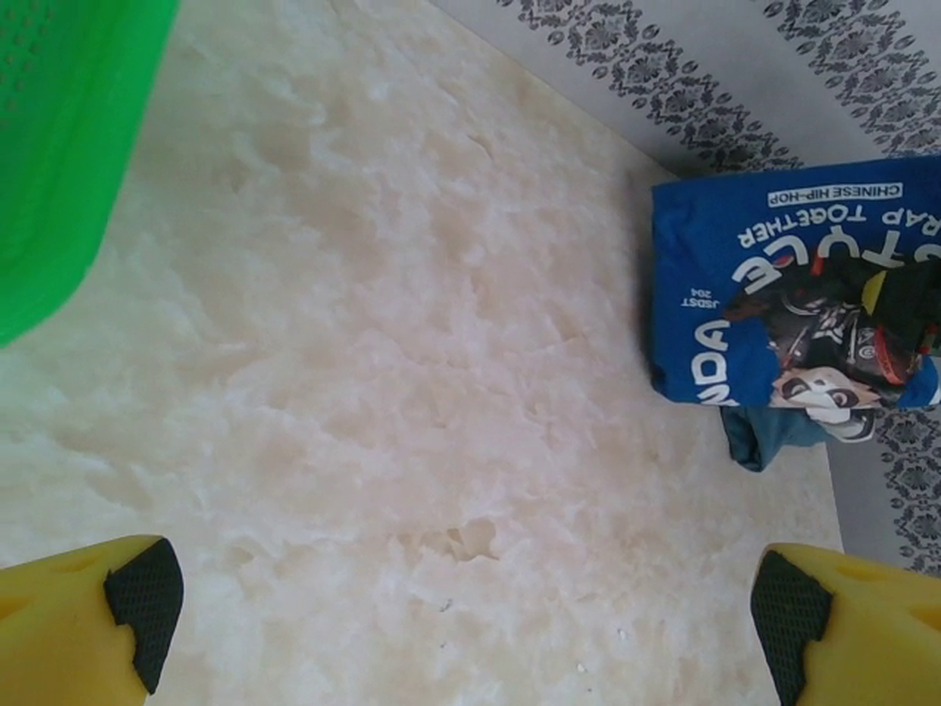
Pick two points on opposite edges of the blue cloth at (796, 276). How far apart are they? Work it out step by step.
Real size ~ 20.4 cm
Edge pixels: (796, 171), (796, 406)
Size in the image = 406 - 171 = 235 px
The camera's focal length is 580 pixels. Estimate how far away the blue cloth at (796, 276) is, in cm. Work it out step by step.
Distance = focal length * real size / size in the image = 580 * 20.4 / 235 = 50.3 cm
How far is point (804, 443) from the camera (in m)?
0.628
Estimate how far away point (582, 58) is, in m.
0.525
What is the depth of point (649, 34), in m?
0.500
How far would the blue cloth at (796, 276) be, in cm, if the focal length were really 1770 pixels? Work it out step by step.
Distance = focal length * real size / size in the image = 1770 * 20.4 / 235 = 153.7 cm
